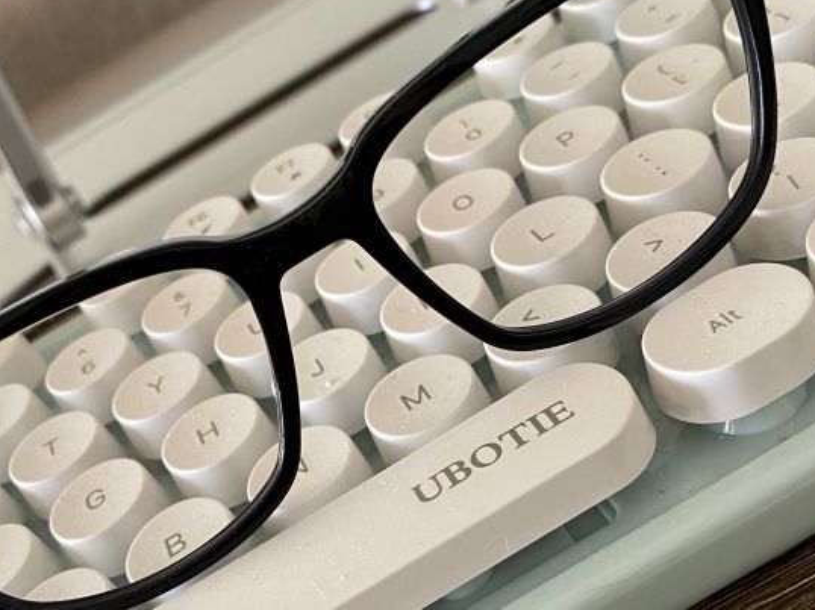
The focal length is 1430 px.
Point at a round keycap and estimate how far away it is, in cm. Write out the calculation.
Location: (555, 356)
Edge pixels: (490, 364), (600, 303)
Span in the image = √((600 − 490)² + (364 − 303)²) = 126 px
Real span ≈ 1.5 cm
Distance = focal length × real span ÷ span in the image = 1430 × 1.5 ÷ 126 = 17.0 cm
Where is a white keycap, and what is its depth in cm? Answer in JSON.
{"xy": [735, 344], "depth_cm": 15.1}
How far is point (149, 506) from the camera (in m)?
0.175
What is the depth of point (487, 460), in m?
0.155
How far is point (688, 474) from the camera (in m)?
0.153
